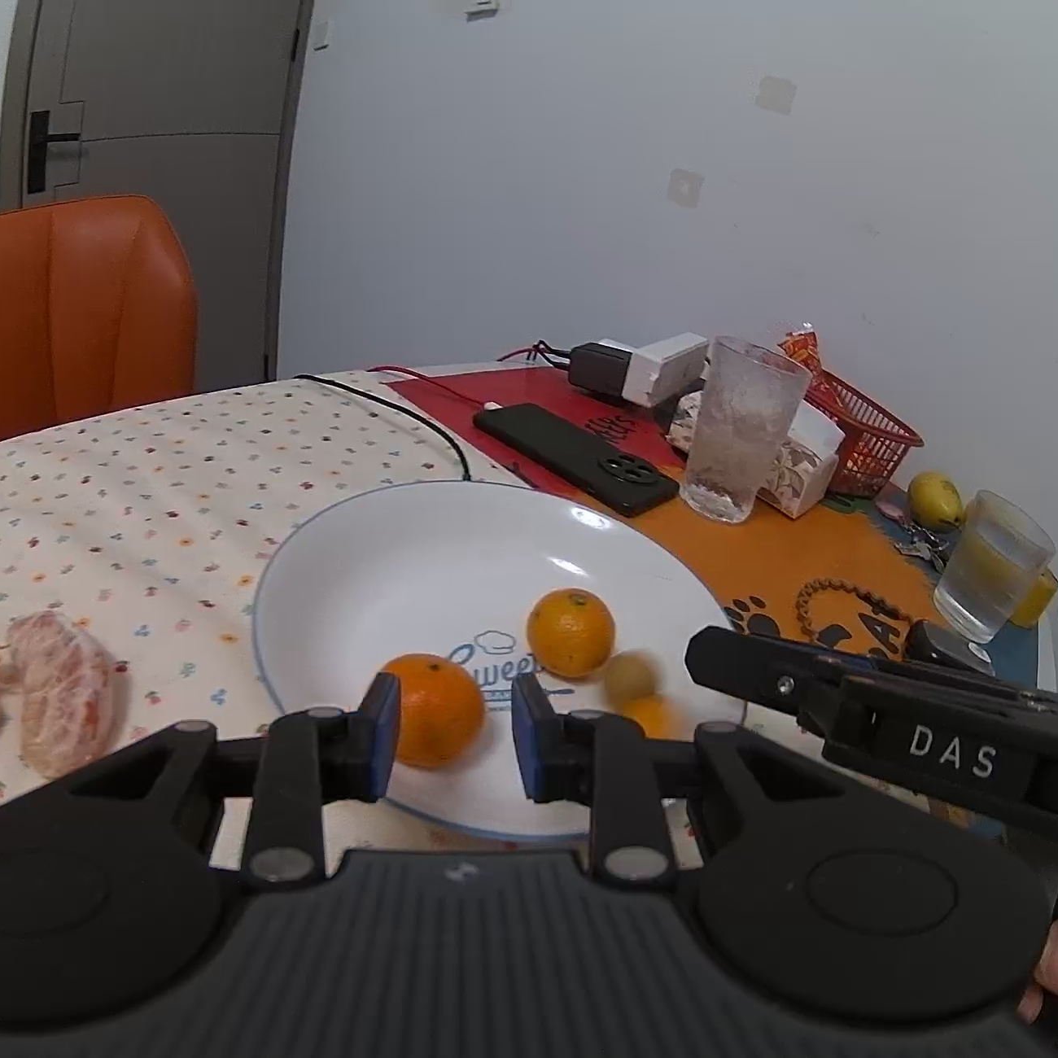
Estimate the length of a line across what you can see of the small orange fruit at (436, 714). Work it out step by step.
True size ≈ 4.0 cm
Opposite edges: (427, 654), (445, 764)
Apparent size = √((445 - 427)² + (764 - 654)²) = 111 px
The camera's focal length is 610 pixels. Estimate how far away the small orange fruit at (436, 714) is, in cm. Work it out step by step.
Distance from the camera = focal length × true size / apparent size = 610 × 4.0 / 111 = 22.0 cm
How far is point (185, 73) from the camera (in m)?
1.180
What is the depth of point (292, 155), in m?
1.521
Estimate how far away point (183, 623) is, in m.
0.255
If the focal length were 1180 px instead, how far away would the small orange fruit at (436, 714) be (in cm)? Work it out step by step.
Distance from the camera = focal length × true size / apparent size = 1180 × 4.0 / 111 = 42.5 cm
